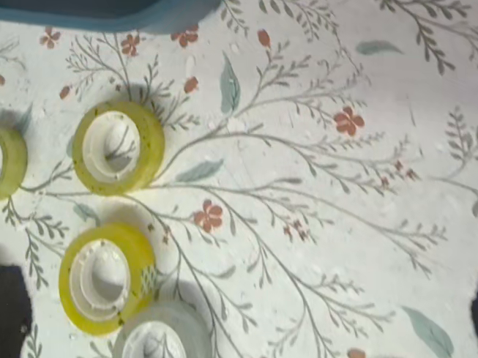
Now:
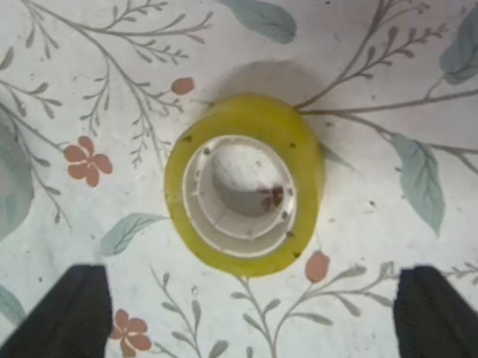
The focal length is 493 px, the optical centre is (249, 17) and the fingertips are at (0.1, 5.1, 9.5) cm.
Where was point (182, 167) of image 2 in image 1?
out of view
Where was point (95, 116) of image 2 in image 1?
[280, 346]
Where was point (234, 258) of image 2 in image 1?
out of view
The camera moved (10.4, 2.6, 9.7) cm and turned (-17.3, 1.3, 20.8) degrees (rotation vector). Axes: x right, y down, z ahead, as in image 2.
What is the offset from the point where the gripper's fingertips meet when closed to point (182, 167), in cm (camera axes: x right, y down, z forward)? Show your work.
Same point in image 1: out of view, so can't triangulate
Estimated depth ≈ 15.0 cm
Right of the camera ≈ -2.0 cm
Down from the camera ≈ 4.3 cm
Offset = (right, down, depth) - fingertips = (-2.0, 4.3, 15.0) - (0.1, 5.1, 9.5) = (-2.1, -0.8, 5.5) cm
Between the fingers? no
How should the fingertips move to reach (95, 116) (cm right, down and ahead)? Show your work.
Same point in image 1: (280, 346)
Lens distortion: small
Without the rotation = (280, 346) rotated by (17.3, -1.3, -20.8) degrees = (341, 139)
Parallax in x = 341 - 95 = 246 px
Pixels from centre = 341 - 249 = 92 px
Depth = (focal length × move right - pixels from centre × move ahead) / parallax = (493 × 10.4 - 92 × 9.7) / 246 = (5127.2 - 892.4) / 246 = 4234.8 / 246 = 17.2 cm
Right of the camera ≈ -5.4 cm
Down from the camera ≈ 3.2 cm
Offset = (right, down, depth) - fingertips = (-5.4, 3.2, 17.2) - (0.1, 5.1, 9.5) = (-5.5, -1.9, 7.7) cm
Between the fingers? no
